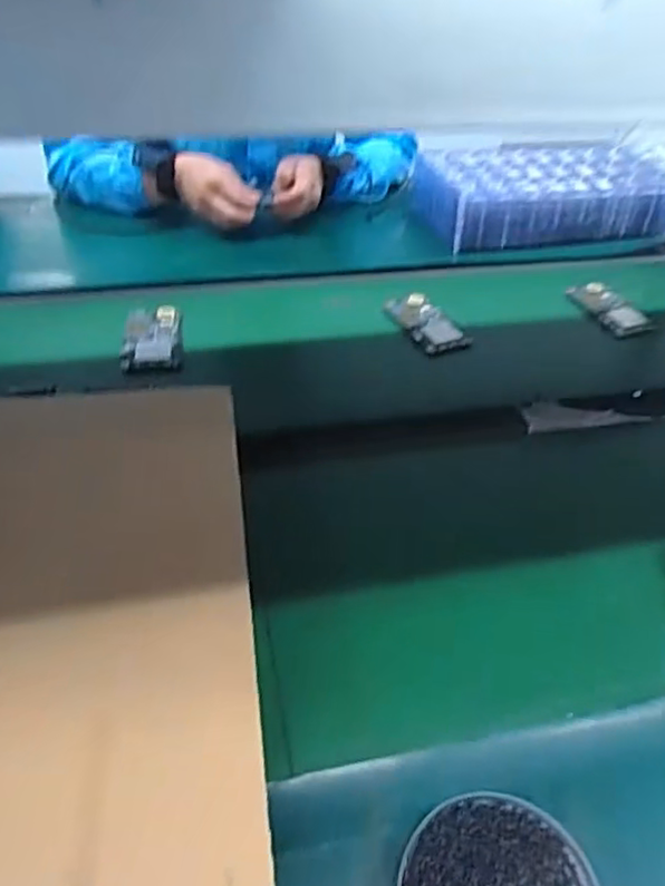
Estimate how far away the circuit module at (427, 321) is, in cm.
88.9
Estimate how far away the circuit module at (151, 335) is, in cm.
82.5
